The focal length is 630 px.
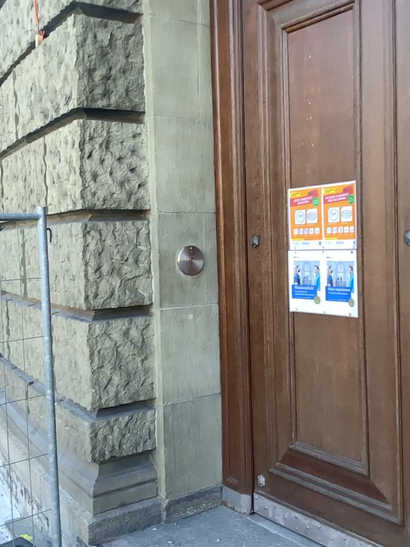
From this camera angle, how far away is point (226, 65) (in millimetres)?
3395

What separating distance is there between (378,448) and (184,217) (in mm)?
1514

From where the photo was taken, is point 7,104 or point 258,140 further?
point 7,104

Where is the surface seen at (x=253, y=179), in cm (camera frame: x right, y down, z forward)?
(25, -49, 330)

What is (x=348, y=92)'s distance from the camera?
2765 millimetres

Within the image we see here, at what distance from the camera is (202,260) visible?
3.45 m

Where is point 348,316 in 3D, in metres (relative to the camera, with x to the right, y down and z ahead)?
(0.65, 0.19, 2.84)

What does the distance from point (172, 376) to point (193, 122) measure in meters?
1.37

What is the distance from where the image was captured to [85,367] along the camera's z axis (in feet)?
10.6

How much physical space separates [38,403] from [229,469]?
1.24m

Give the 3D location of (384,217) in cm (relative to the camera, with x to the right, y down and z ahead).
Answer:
(76, -23, 266)

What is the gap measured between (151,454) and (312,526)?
90 centimetres

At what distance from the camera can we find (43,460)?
3.77 metres

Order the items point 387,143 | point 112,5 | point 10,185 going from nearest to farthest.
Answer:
point 387,143, point 112,5, point 10,185

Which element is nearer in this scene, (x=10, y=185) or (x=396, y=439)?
(x=396, y=439)

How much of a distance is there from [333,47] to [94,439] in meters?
2.23

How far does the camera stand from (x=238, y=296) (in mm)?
3425

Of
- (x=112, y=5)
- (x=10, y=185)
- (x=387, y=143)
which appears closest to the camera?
(x=387, y=143)

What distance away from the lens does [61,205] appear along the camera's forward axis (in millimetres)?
3474

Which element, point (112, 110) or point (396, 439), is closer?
point (396, 439)

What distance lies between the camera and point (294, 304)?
314 centimetres

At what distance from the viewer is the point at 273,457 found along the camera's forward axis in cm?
331

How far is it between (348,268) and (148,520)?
1.70 m
